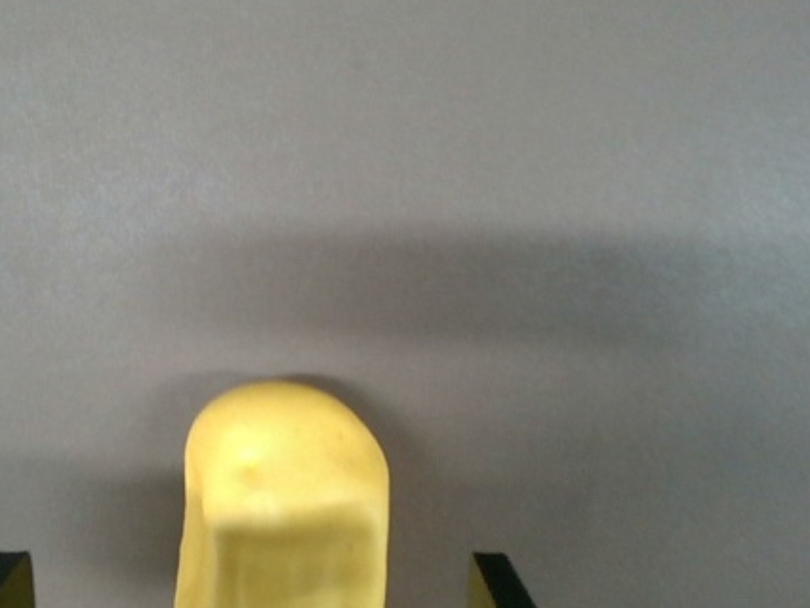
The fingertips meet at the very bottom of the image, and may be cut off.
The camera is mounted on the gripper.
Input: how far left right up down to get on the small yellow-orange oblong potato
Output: 0.3 inches to the right, 0.3 inches up
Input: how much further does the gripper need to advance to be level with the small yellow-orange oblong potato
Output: approximately 0.3 inches
